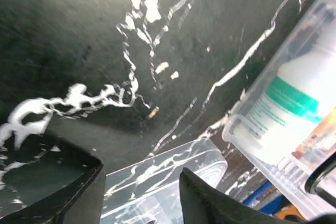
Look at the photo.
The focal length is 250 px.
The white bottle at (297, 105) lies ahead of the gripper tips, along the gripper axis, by 0.037 meters.
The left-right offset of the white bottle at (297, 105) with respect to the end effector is 0.102 meters to the right.
